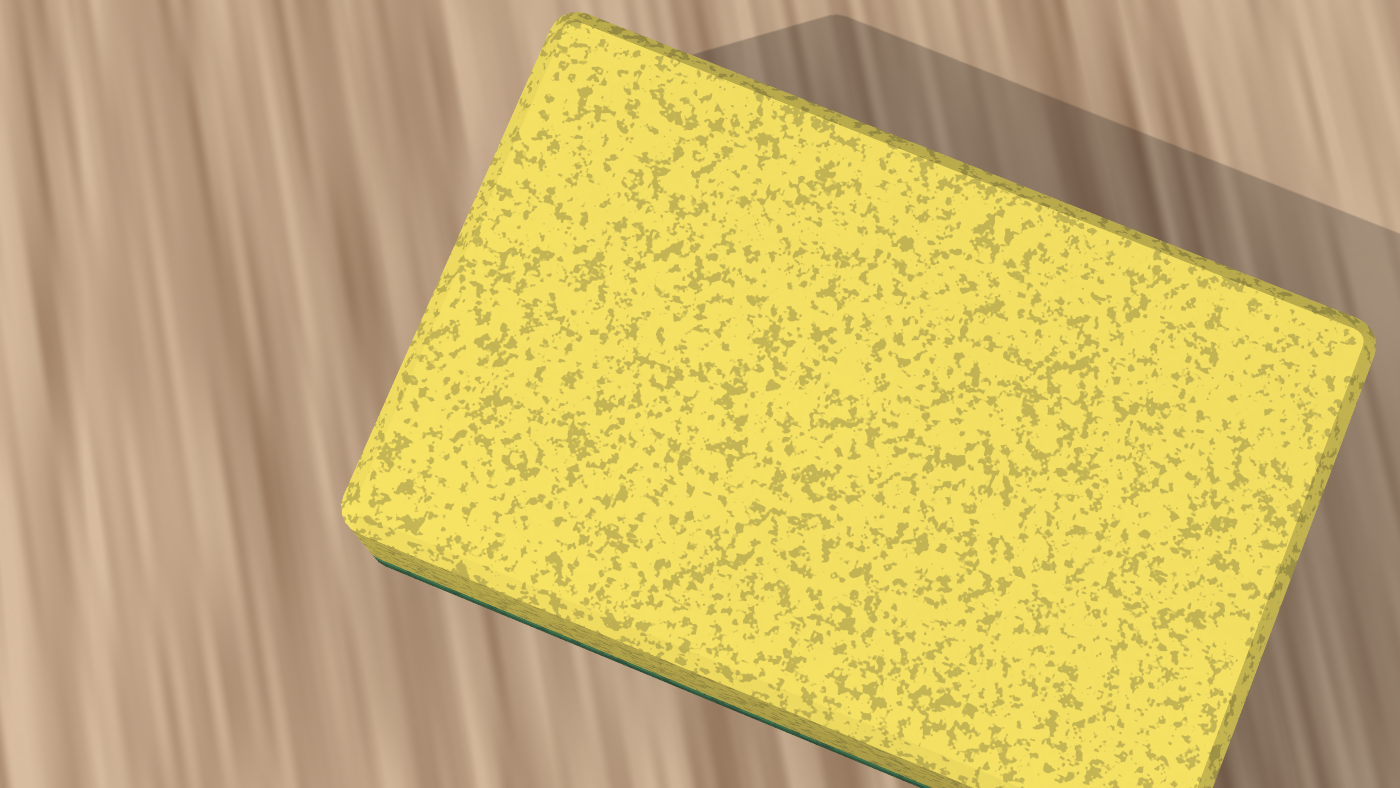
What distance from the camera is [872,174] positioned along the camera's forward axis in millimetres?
345

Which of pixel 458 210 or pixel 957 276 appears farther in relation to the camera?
pixel 458 210

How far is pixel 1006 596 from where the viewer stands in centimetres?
33.4

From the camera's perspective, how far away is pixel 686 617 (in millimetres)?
334

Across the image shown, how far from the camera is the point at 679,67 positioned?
34.7cm

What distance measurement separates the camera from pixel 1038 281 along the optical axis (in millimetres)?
342

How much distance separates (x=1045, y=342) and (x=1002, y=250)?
0.013 m

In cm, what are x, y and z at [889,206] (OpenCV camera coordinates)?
(2.3, -2.3, 34.4)

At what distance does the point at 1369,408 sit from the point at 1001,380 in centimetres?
6.2

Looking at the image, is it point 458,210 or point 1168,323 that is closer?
point 1168,323

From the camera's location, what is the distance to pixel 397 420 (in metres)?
0.339

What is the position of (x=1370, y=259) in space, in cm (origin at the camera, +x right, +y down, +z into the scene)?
(9.1, -1.8, 37.6)

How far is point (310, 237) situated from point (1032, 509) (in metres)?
0.107

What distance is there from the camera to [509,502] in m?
0.337

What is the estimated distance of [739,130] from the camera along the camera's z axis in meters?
0.346

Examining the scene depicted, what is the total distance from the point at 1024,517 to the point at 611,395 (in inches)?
2.05

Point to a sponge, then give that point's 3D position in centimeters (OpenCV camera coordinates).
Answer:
(855, 432), at (1.9, 0.5, 33.8)
